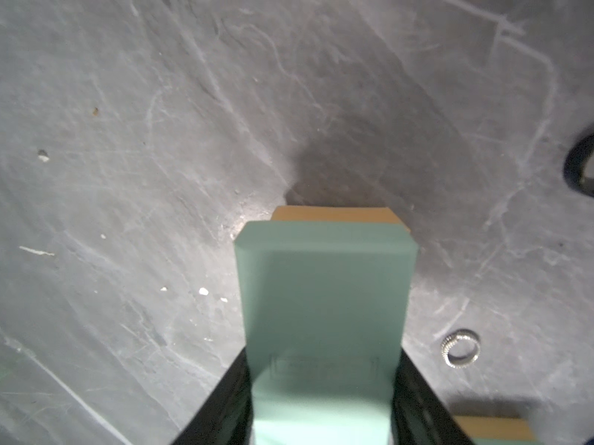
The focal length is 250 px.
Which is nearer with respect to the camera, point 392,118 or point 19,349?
point 392,118

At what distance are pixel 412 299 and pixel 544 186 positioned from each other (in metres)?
0.070

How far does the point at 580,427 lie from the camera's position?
0.131 metres

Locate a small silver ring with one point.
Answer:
(461, 349)

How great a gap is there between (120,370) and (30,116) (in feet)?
0.456

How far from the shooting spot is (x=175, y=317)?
145mm

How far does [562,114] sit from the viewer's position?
84mm

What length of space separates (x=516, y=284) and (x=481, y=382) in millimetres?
59

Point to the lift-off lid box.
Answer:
[325,293]

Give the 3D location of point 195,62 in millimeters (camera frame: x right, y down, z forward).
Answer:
(-38, -58, 98)

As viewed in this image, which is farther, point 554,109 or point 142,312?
point 142,312

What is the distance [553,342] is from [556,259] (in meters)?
0.045

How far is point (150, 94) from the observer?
10.5 centimetres

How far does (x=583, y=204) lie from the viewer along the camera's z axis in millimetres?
93

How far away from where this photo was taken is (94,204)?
12.7 centimetres

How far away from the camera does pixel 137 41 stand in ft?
0.324

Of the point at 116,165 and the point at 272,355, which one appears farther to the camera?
the point at 116,165

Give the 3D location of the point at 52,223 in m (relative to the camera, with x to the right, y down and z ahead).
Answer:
(-0.122, 0.000, 0.135)

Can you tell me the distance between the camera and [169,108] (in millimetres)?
106
